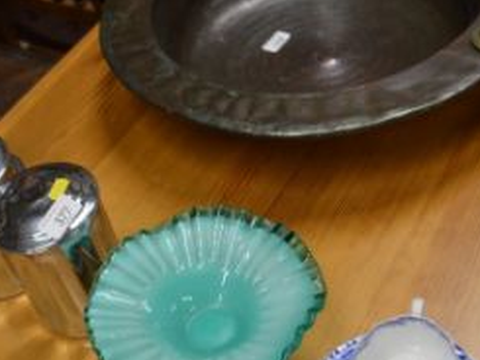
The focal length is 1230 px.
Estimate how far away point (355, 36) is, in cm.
125.7
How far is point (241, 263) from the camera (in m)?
1.02
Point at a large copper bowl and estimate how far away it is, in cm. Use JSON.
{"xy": [312, 28], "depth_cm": 128.7}
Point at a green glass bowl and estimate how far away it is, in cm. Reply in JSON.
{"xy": [202, 306], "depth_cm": 102.0}
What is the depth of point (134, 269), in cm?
102.6
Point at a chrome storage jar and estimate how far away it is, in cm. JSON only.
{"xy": [53, 239], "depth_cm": 98.9}
